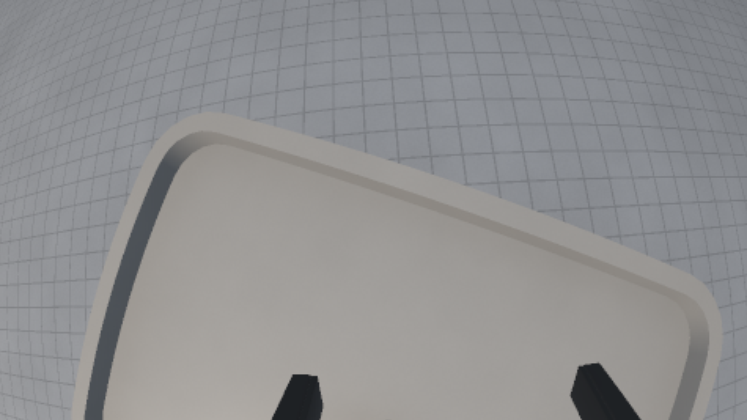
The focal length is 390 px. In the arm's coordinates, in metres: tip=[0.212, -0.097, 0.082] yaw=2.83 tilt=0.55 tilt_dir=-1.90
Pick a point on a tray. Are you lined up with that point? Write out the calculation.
Tray: pixel (401, 342)
Where the gripper would land: (441, 374)
Error right in the image ≈ -0.012 m
Error up in the image ≈ 0.011 m
Image right, in the arm's axes = (cos(yaw), sin(yaw)) = (cos(2.83), sin(2.83)) = (-0.952, 0.307)
Image up, in the arm's axes = (-sin(yaw), cos(yaw)) = (-0.307, -0.952)
Move = error right * image right + error up * image up = -0.012 * (-0.952, 0.307) + 0.011 * (-0.307, -0.952) = (0.008, -0.014) m
New position = tip + move = (0.212, -0.097) + (0.008, -0.014) = (0.220, -0.111) m
Distance to move = sqrt(0.008^2 + (-0.014)^2) = 0.016 m
Lined up (within 0.02 m)? 0.016 < 0.02, so yes
